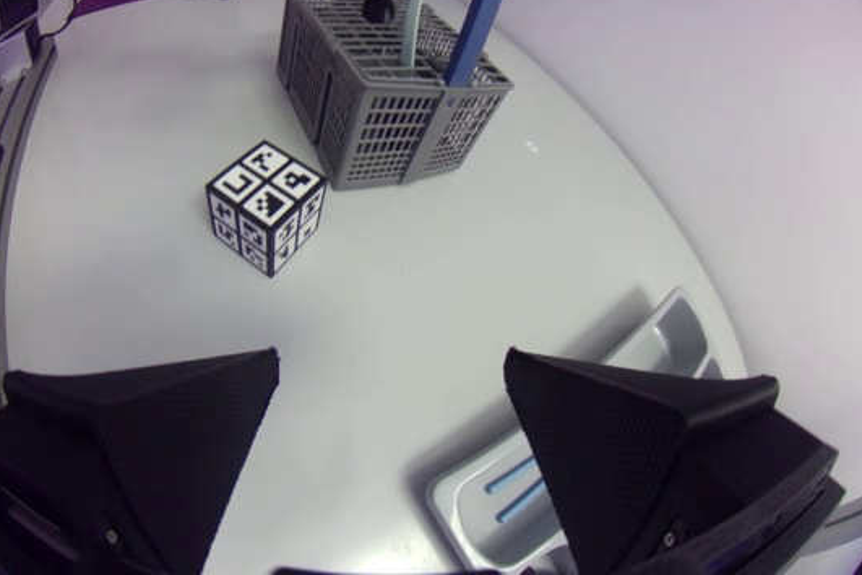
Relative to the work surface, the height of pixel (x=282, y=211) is 2.4 inches.
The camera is 9.7 inches above the work surface.
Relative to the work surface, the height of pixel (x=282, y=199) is 2.4 inches.
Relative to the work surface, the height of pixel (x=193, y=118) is 0.0 inches.
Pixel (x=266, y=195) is 2.4 inches above the work surface.
